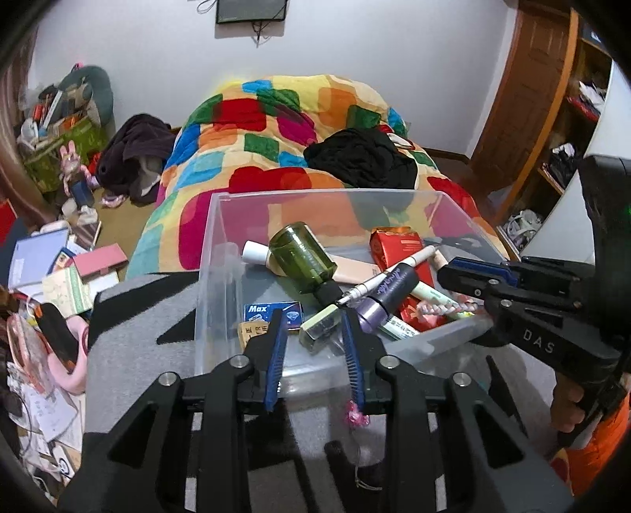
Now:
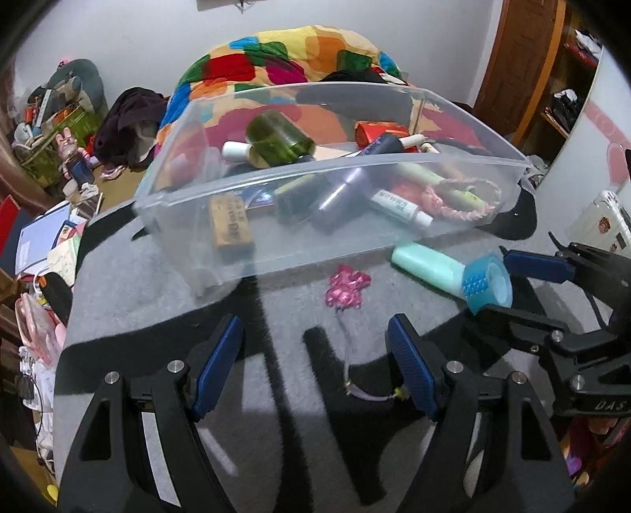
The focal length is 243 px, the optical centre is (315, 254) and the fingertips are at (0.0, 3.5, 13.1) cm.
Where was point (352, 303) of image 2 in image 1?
[362, 423]
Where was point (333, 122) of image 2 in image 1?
[348, 214]
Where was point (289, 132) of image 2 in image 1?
[315, 255]
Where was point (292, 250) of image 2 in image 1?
[314, 376]
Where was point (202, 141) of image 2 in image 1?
[221, 235]
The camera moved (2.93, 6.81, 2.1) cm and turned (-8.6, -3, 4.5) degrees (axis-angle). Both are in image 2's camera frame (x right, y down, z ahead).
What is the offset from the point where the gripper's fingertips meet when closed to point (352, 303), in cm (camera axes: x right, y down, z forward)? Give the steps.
Match in image 1: (362, 423)
Lens distortion: too large to triangulate
Depth by eye ≈ 13.7 cm
Right of the camera = (x - centre x) × depth / focal length = (352 - 315) × 13.7 / 243 = 2.1 cm
Down from the camera = (y - centre y) × depth / focal length = (303 - 254) × 13.7 / 243 = 2.8 cm
Offset = (right, down, depth) - fingertips = (2.1, 2.8, 13.7) - (0.0, 3.5, 13.1) = (2.1, -0.7, 0.6) cm
If I closed now, would that point be between the fingertips? maybe
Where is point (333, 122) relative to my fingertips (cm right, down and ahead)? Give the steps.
Match in image 1: (348, 214)
Lens distortion: too large to triangulate
Depth by eye ≈ 22.6 cm
Right of the camera ≈ 1.8 cm
Down from the camera ≈ -13.8 cm
Offset = (right, down, depth) - fingertips = (1.8, -13.8, 22.6) - (0.0, 3.5, 13.1) = (1.8, -17.3, 9.5) cm
If I closed now, would that point be between the fingertips? no
